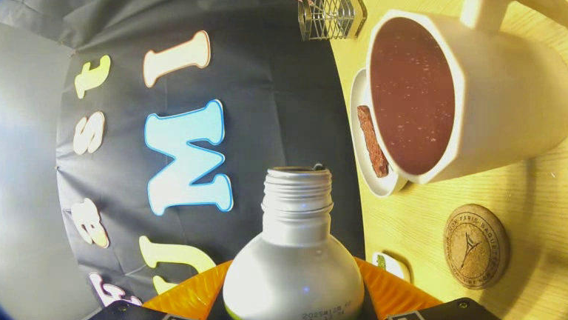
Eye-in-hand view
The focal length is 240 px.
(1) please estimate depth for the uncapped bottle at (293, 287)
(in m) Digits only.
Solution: 0.082
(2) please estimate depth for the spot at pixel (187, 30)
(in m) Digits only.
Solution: 0.691
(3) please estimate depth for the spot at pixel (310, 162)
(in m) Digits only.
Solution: 0.613
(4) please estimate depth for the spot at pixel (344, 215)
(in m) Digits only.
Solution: 0.596
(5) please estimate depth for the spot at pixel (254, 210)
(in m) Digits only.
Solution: 0.624
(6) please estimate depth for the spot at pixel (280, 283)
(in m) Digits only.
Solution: 0.084
